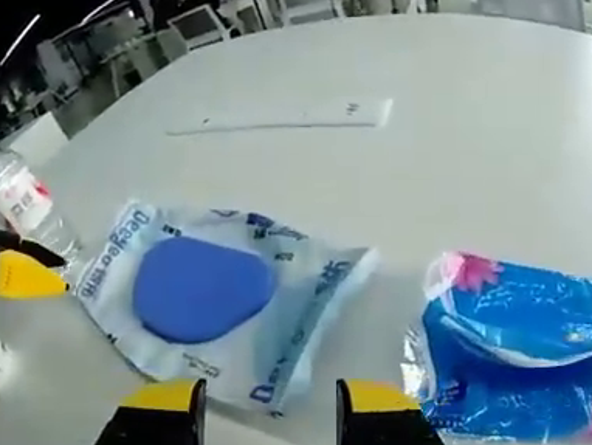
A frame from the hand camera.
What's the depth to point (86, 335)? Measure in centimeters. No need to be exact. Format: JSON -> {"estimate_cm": 20}
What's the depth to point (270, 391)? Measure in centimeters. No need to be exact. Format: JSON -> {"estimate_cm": 13}
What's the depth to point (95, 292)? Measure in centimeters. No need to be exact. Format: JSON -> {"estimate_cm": 22}
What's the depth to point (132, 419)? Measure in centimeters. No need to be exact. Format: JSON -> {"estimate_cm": 7}
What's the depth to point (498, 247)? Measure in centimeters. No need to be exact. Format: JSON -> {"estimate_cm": 17}
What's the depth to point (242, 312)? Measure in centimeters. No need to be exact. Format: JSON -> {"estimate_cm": 17}
